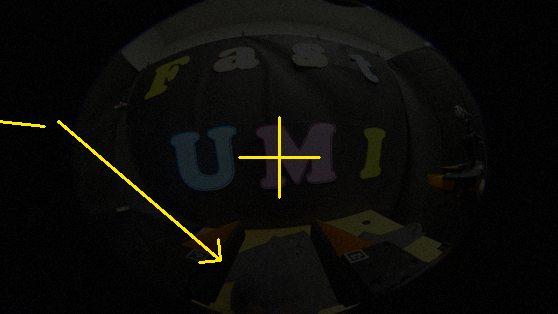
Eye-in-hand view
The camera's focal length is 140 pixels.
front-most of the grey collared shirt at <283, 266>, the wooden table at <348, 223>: the grey collared shirt
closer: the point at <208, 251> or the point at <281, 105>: the point at <208, 251>
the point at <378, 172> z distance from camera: 24.7 inches
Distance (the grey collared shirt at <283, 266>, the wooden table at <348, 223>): 17.6 inches
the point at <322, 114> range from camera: 22.6 inches
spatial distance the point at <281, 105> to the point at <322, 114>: 7.4 inches
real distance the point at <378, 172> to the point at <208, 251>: 32.4 inches
